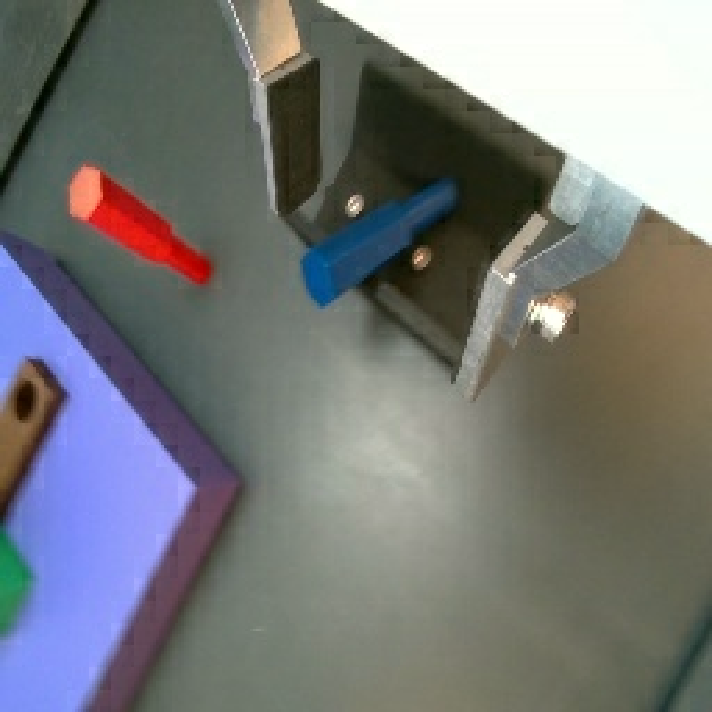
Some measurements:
Is the spot at [304, 643] located more distant from the camera compared to the spot at [140, 54]? Return a boolean. False
I'd like the distance from the camera to the spot at [173, 616]. Answer in a sentence. The photo places the spot at [173, 616] at a depth of 28.8 centimeters.
I'd like the distance from the camera to the spot at [401, 468]. Answer in a sentence. The z-distance from the camera to the spot at [401, 468] is 25.9 centimeters.
What distance is the spot at [151, 654] from the camera at? Answer in a sentence. The spot at [151, 654] appears at a camera distance of 28.4 centimeters.
From the camera, how far is the spot at [31, 438]? Answer in a sentence. The z-distance from the camera to the spot at [31, 438] is 25.9 centimeters.
